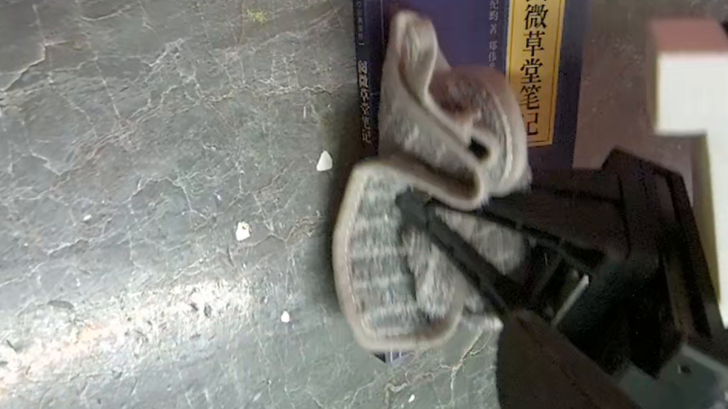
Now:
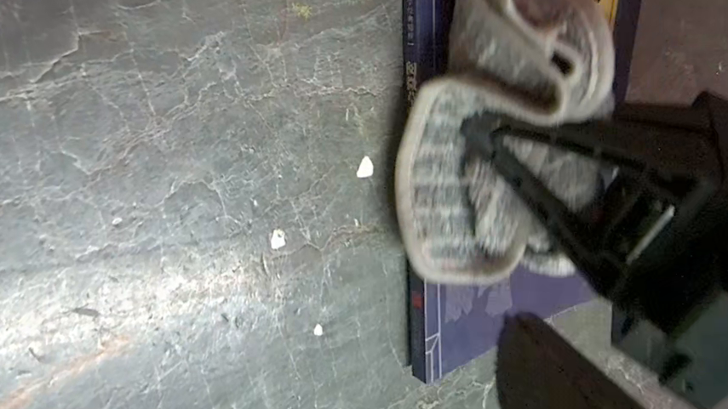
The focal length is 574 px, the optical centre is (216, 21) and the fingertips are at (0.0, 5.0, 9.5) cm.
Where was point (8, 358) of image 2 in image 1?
out of view
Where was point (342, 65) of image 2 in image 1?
[298, 65]
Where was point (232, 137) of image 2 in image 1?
[195, 136]
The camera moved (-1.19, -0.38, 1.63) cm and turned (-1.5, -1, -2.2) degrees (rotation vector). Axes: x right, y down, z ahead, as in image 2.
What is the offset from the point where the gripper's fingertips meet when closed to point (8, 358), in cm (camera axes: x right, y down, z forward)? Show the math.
In image 1: out of view, so can't triangulate
Estimated depth: about 17.3 cm
Right of the camera: about -6.3 cm
Down from the camera: about 9.5 cm
Offset = (right, down, depth) - fingertips = (-6.3, 9.5, 17.3) - (0.0, 5.0, 9.5) = (-6.3, 4.5, 7.8) cm
Between the fingers? no
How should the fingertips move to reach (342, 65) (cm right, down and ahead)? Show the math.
In image 1: (298, 65)
Lens distortion: small
Corrected for the turn = (298, 65) rotated by (1.5, 1, 2.2) degrees = (307, 53)
Disparity in x = 307 - 342 = -35 px
Pixels from centre = 307 - 216 = 91 px
Depth = (focal length * move right - pixels from centre * move ahead) / disparity = (574 * (-1.19) - 91 * 1.63) / (-35) = (-683.06 - 148.33) / (-35) = -831.39 / (-35) = 23.8 cm
Right of the camera = (x - centre x) * depth / focal length = (342 - 216) * 23.8 / 574 = 5.2 cm
Down from the camera = (y - centre y) * depth / focal length = (65 - 21) * 23.8 / 574 = 1.8 cm
Offset = (right, down, depth) - fingertips = (5.2, 1.8, 23.8) - (0.0, 5.0, 9.5) = (5.2, -3.2, 14.3) cm
Between the fingers? no
